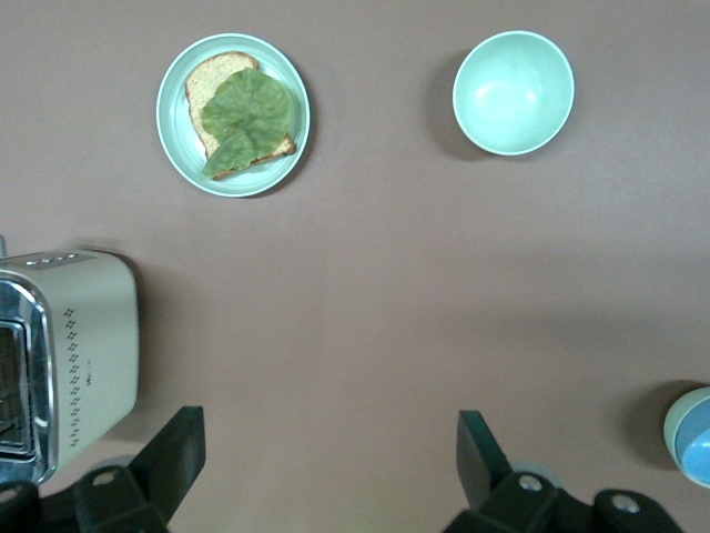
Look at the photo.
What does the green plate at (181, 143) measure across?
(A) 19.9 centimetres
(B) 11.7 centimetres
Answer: (A) 19.9 centimetres
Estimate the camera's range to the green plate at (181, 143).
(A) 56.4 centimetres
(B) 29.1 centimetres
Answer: (A) 56.4 centimetres
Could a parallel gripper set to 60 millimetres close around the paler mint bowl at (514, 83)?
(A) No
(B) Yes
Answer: (A) No
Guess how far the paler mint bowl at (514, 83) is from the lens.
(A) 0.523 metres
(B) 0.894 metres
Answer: (A) 0.523 metres
